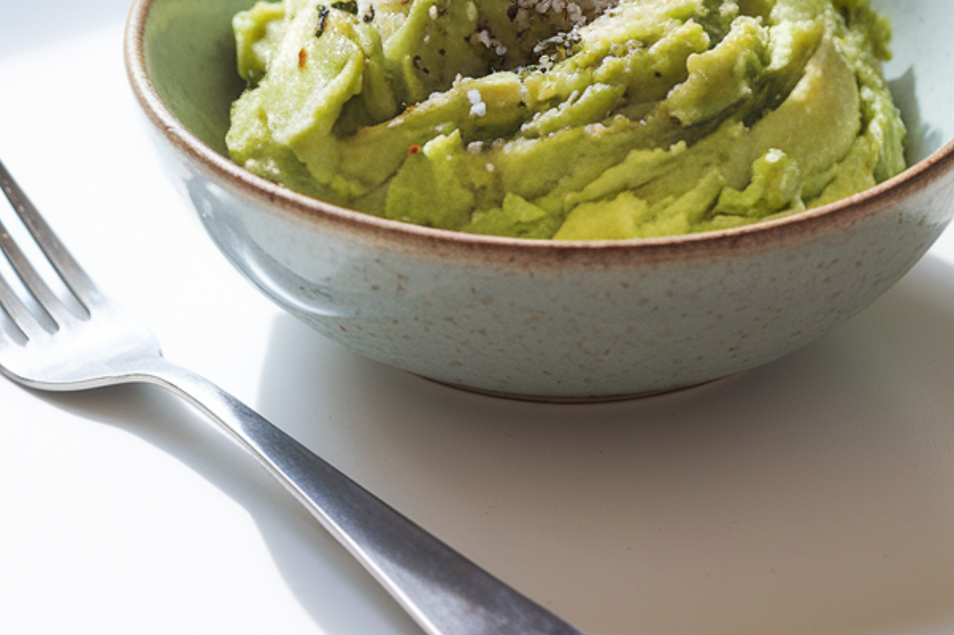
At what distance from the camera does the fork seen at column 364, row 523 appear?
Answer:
39.8 cm.
